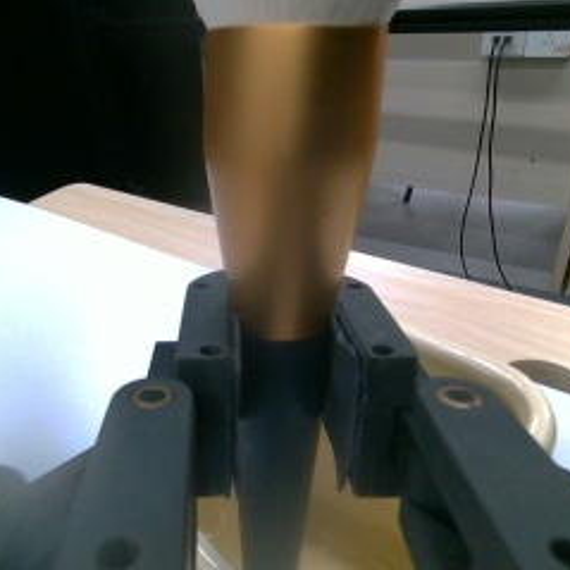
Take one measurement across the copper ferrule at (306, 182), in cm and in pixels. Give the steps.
True size ≈ 2.4 cm
Edge pixels: (211, 182), (366, 182)
Size in pixels = 366 - 211 = 155 px
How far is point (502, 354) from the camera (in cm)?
30.1
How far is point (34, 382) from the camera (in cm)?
30.6
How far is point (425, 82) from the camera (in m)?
1.23
